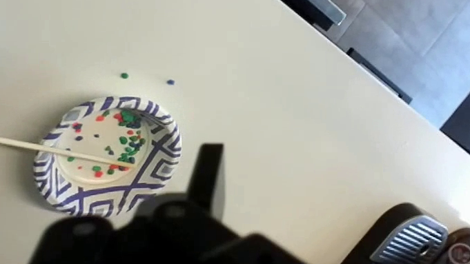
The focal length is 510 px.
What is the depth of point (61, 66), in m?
0.48
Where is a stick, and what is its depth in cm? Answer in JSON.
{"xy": [5, 141], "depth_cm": 47.8}
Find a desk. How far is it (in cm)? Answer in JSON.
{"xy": [267, 93], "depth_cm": 61.9}
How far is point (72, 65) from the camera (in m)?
0.48
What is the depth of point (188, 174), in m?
0.62
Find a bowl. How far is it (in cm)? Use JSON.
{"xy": [157, 161], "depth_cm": 56.6}
